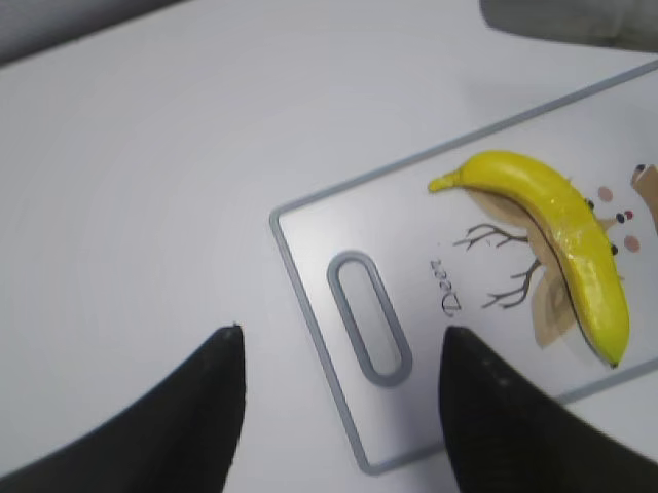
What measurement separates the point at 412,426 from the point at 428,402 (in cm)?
2.2

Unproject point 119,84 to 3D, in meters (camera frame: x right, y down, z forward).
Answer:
(-0.186, -0.129, 0.448)

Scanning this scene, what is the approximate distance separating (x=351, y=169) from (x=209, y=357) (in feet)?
1.080

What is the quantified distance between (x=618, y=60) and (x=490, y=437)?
16.53 inches

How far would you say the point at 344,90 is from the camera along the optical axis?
1.407 ft

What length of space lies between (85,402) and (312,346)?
18.7cm

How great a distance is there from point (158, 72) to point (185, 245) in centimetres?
15.7

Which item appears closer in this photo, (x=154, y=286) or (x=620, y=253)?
(x=620, y=253)

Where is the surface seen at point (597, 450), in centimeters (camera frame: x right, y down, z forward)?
(3.7, 3.1, 7.1)

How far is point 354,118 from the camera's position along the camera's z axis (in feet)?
1.393

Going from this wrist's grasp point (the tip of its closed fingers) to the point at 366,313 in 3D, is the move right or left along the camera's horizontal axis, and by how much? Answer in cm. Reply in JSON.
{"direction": "right", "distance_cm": 2.6}

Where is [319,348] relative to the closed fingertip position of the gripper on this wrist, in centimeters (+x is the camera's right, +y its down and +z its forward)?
(-1.1, 6.0, 27.5)

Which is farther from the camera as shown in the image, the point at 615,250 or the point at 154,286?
the point at 154,286

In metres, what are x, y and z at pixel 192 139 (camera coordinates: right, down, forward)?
(-0.119, -0.079, 0.434)

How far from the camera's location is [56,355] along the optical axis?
1.364 ft

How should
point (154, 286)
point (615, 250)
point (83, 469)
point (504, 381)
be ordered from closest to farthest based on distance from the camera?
point (83, 469) < point (504, 381) < point (615, 250) < point (154, 286)

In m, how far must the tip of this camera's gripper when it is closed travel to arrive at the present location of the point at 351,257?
0.283

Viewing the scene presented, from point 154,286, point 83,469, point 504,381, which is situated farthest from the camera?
point 154,286

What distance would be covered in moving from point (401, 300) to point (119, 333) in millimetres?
230

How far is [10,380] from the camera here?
41.5cm

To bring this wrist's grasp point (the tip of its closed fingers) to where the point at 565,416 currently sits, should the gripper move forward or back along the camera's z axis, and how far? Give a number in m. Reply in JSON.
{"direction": "back", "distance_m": 0.039}

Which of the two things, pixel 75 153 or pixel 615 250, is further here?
pixel 75 153

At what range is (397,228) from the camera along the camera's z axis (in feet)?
1.322

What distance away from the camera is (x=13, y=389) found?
414 millimetres

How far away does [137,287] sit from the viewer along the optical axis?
0.419m

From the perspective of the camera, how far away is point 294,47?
1.440ft

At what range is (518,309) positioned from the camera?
0.386m
